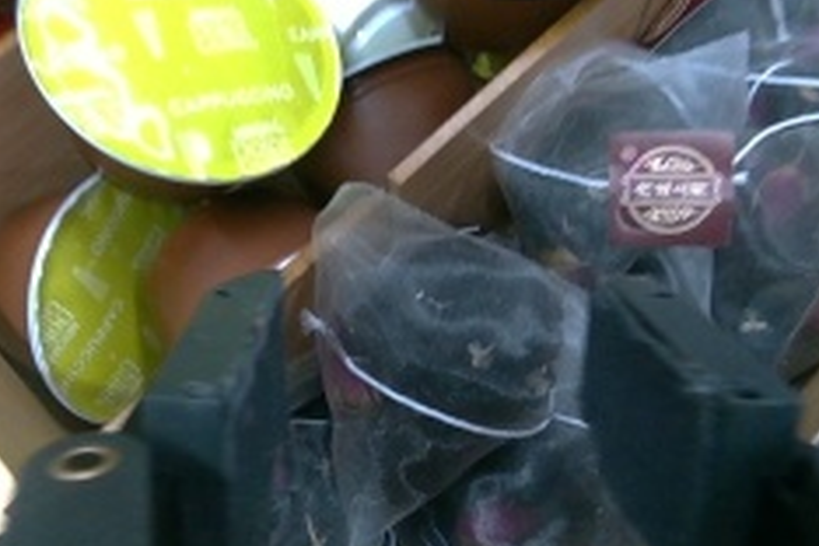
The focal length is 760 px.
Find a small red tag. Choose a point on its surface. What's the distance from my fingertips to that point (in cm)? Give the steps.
Where the fingertips would meet: pixel (429, 338), depth ≈ 11.2 cm
Small red tag: pixel (673, 190), depth ≈ 12.9 cm
Forward = object depth − fingertip depth = 12.9 − 11.2 = 1.7 cm
Right of the fingertips ≈ 4.3 cm
Down from the fingertips ≈ -2.4 cm
Distance = √(forward² + right² + down²) = √(1.7² + 4.3² + (-2.4)²) = 5.2 cm
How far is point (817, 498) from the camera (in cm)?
6.1
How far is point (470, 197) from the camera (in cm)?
14.0
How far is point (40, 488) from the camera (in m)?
0.06
